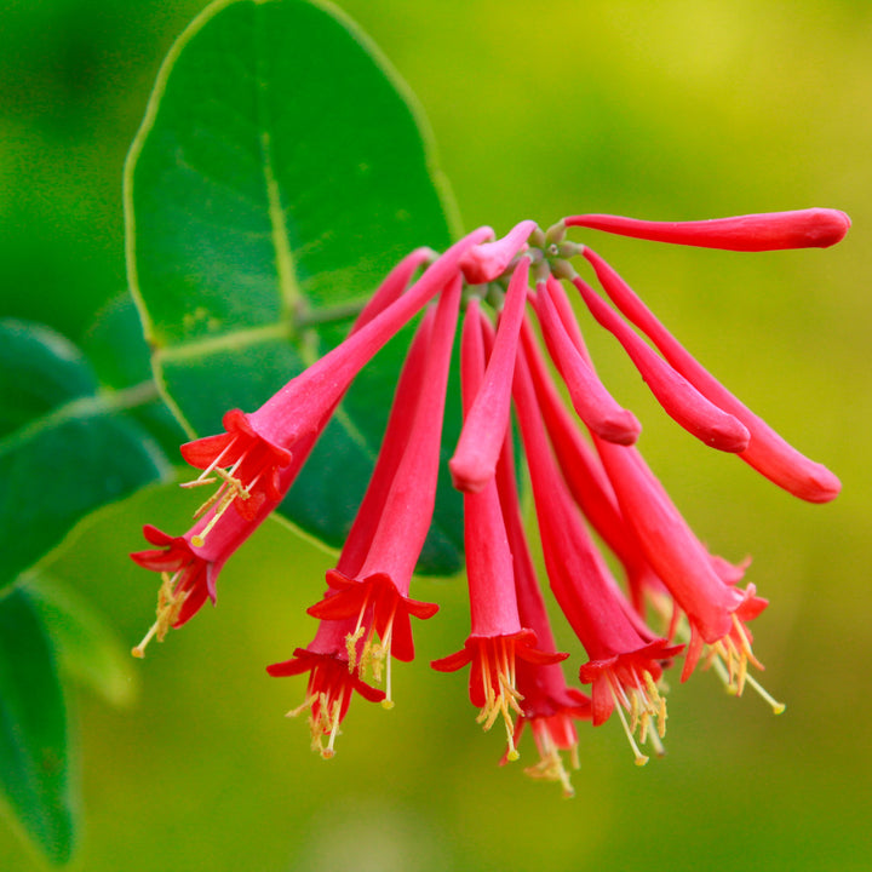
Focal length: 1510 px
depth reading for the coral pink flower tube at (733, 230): 21 centimetres
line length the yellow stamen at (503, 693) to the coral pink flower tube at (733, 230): 7 centimetres
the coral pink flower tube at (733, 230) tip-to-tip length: 4 centimetres
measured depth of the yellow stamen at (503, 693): 20 centimetres
